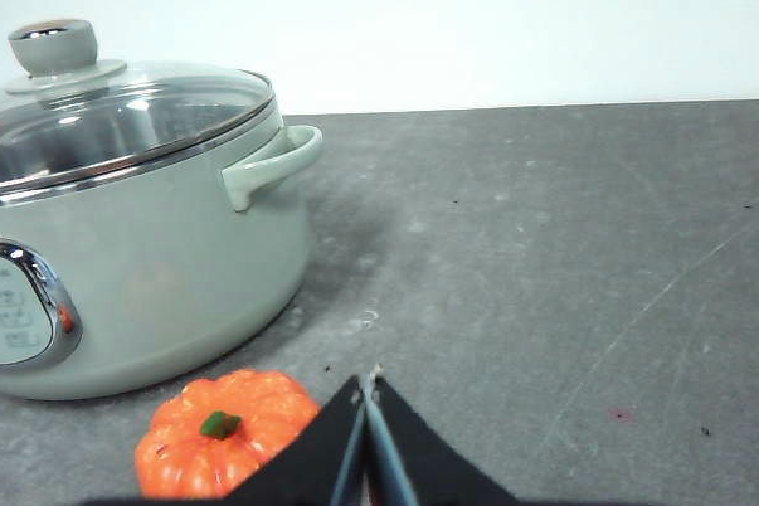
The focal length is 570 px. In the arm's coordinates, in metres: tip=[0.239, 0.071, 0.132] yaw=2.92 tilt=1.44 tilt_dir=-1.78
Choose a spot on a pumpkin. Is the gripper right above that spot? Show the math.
Pumpkin: at (220, 431)
Going straight down, the gripper lands: below the image
Error right in the image ≈ -0.064 m
Error up in the image ≈ 0.066 m
Image right, in the arm's axes = (cos(yaw), sin(yaw)) = (cos(2.92), sin(2.92)) = (-0.976, 0.220)
Image up, in the arm's axes = (-sin(yaw), cos(yaw)) = (-0.220, -0.976)
Move = error right × image right + error up × image up = -0.064 × (-0.976, 0.220) + 0.066 × (-0.220, -0.976) = (0.048, -0.078) m
Target = tip + move = (0.239, 0.071) + (0.048, -0.078) = (0.287, -0.007) m
Length of the move = √(0.048² + (-0.078)²) = 0.092 m
Lined up (within 0.02 m)? 0.092 ≥ 0.02, so no
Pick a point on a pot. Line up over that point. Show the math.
Pot: at (131, 283)
Going straight down, the gripper lands: below the image
Error right in the image ≈ -0.121 m
Error up in the image ≈ 0.146 m
Image right, in the arm's axes = (cos(yaw), sin(yaw)) = (cos(2.92), sin(2.92)) = (-0.976, 0.220)
Image up, in the arm's axes = (-sin(yaw), cos(yaw)) = (-0.220, -0.976)
Move = error right × image right + error up × image up = -0.121 × (-0.976, 0.220) + 0.146 × (-0.220, -0.976) = (0.086, -0.169) m
Target = tip + move = (0.239, 0.071) + (0.086, -0.169) = (0.325, -0.098) m
Length of the move = √(0.086² + (-0.169)²) = 0.190 m
Lined up already (within 0.02 m)? 0.190 ≥ 0.02, so no
